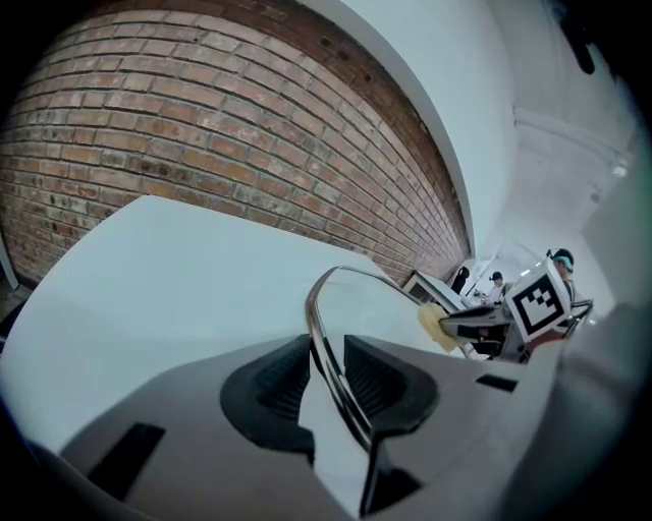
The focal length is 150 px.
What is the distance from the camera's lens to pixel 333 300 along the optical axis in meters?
0.283

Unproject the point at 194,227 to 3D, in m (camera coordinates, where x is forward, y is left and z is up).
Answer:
(0.241, 0.250, 0.064)

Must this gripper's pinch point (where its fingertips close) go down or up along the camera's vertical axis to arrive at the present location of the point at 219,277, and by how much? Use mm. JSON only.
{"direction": "up", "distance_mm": 31}

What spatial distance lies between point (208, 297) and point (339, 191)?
1.850 feet

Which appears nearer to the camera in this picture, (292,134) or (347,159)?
(292,134)

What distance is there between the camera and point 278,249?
0.343m

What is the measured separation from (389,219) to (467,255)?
2.444m

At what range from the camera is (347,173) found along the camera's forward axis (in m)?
0.545

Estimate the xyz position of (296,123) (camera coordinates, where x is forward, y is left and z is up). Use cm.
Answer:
(37.9, 8.6, 42.4)

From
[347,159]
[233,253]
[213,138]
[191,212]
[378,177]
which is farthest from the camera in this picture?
[378,177]

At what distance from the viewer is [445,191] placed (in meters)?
0.867

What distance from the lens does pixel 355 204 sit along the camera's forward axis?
0.641 m

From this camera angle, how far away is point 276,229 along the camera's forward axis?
0.441m

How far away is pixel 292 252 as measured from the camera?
0.367 meters

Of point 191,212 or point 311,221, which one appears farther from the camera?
point 311,221

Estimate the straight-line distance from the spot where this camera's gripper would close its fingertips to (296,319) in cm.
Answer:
10.9

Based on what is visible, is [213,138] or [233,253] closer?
[233,253]

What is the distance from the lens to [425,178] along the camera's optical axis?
72.3cm

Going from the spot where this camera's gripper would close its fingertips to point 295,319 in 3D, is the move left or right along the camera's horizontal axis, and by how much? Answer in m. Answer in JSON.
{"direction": "left", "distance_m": 0.048}

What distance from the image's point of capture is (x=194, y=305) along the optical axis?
136 mm

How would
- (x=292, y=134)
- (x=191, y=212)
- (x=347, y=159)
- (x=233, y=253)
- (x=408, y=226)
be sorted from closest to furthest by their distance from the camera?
1. (x=233, y=253)
2. (x=191, y=212)
3. (x=292, y=134)
4. (x=347, y=159)
5. (x=408, y=226)

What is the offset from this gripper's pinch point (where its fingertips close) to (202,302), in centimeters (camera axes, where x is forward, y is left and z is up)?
(3.5, 14.7, 0.6)

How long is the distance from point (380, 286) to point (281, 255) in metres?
0.311

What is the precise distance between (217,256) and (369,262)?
565 millimetres

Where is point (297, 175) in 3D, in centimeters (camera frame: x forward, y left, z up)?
(47.9, 9.0, 28.9)

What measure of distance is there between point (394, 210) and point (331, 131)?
1.677ft

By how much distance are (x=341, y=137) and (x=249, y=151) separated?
31.4 centimetres
